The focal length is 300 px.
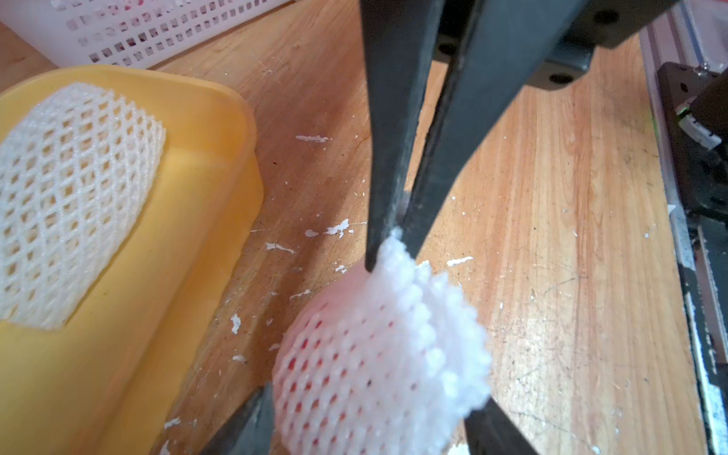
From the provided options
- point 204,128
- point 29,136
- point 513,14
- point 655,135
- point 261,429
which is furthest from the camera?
point 655,135

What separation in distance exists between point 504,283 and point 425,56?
0.171 m

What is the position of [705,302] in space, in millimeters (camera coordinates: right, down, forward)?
(233, 48, 200)

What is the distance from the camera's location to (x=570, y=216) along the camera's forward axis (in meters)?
0.230

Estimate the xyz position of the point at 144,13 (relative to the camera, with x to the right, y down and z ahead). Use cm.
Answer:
(-18.5, -16.9, 25.8)

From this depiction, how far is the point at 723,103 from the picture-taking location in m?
0.245

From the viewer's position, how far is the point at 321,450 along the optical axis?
0.090 meters

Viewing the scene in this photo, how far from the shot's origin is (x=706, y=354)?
0.600 feet

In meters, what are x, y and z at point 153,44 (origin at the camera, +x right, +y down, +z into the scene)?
(-0.193, -0.158, 0.281)

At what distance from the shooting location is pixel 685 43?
0.362m

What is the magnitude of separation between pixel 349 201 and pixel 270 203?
60mm

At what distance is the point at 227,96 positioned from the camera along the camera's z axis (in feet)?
0.626

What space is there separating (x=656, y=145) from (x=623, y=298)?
165 millimetres

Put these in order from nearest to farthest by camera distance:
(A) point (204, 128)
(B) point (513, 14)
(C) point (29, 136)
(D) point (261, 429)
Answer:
1. (B) point (513, 14)
2. (D) point (261, 429)
3. (C) point (29, 136)
4. (A) point (204, 128)

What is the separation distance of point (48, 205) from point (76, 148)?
0.106 ft

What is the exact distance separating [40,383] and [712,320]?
1.330 ft

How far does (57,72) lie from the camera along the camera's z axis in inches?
7.68

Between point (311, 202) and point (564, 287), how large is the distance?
186 mm

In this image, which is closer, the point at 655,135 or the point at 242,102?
the point at 242,102

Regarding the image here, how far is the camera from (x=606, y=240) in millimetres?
219

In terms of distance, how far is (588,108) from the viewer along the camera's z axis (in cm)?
29.5

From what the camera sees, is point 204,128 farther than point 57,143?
Yes

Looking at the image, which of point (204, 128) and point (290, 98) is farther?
point (290, 98)
